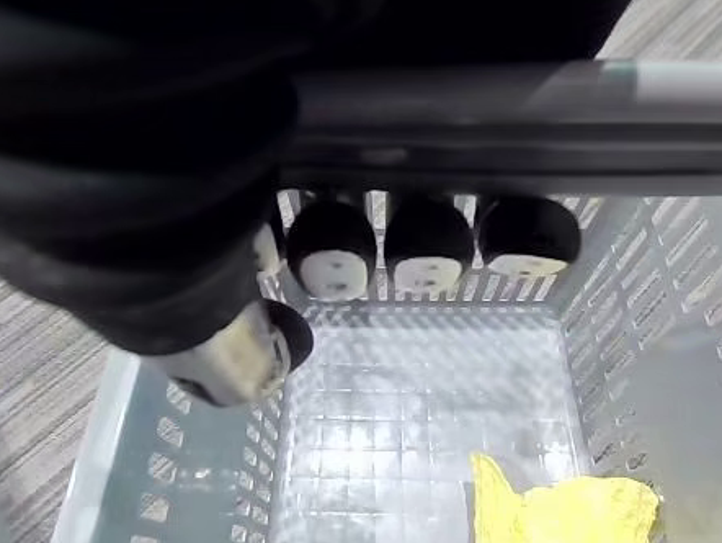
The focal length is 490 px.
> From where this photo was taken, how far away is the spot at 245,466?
276 millimeters
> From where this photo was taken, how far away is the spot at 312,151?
88 millimeters
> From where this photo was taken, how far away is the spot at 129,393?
169 millimeters
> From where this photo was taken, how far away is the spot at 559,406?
356 millimeters
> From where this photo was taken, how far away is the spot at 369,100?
84 millimeters
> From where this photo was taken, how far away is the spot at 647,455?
277 millimeters
